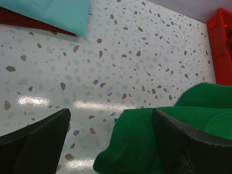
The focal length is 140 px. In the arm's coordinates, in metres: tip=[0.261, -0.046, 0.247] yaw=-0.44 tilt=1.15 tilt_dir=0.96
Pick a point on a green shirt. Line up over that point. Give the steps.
Green shirt: at (136, 137)
Spot straight below the gripper: (80, 121)
Error right in the picture ≈ 0.021 m
Error up in the picture ≈ -0.026 m
Picture right, in the arm's axes = (cos(yaw), sin(yaw)) = (cos(-0.44), sin(-0.44)) = (0.905, -0.426)
Picture up, in the arm's axes = (-sin(yaw), cos(yaw)) = (0.426, 0.905)
Move = error right * picture right + error up * picture up = 0.021 * (0.905, -0.426) + (-0.026) * (0.426, 0.905) = (0.008, -0.032) m
Goal = tip + move = (0.261, -0.046) + (0.008, -0.032) = (0.269, -0.078) m
Length of the move = sqrt(0.008^2 + (-0.032)^2) = 0.033 m
Lined up to begin with (within 0.02 m)? 0.033 >= 0.02, so no
